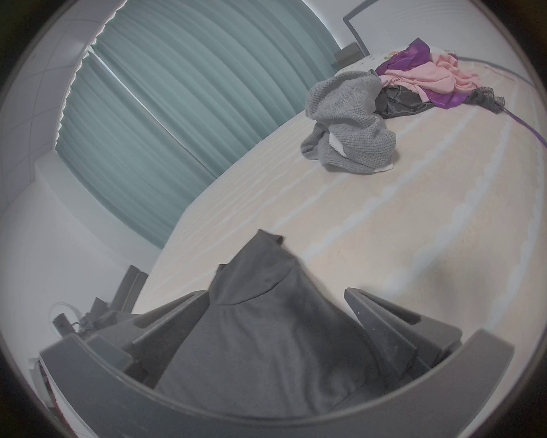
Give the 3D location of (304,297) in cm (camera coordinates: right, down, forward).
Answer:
(2.7, 6.9, 11.9)

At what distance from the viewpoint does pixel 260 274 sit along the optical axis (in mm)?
158

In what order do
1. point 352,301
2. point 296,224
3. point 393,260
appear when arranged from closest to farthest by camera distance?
point 352,301 < point 393,260 < point 296,224

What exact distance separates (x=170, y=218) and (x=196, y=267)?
1.862 meters

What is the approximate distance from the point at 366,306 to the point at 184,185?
1813mm

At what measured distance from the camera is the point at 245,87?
38.36 inches

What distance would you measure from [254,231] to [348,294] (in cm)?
19.3

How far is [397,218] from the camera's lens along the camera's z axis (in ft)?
0.386

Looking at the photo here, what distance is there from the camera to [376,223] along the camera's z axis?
13.1 centimetres

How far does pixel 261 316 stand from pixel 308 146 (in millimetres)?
327

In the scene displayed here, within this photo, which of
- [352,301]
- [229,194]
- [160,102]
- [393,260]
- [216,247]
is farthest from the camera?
[160,102]

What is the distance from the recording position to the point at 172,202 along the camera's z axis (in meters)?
1.598

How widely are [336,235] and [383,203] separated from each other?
6.4cm

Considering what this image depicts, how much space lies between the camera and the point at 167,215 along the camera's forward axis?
1.712m

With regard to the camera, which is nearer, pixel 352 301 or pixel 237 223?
pixel 352 301

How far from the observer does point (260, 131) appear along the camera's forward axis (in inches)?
48.13

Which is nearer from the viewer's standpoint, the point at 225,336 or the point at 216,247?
the point at 225,336

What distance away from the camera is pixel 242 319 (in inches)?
5.56

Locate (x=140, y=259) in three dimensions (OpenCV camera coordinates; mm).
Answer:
(-2013, 618, 1718)

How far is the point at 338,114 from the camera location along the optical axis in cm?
17.1

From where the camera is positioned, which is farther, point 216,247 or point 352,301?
point 216,247

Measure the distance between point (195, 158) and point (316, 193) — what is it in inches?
59.03

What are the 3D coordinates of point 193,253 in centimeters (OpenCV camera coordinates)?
(-22.8, 10.0, 38.5)
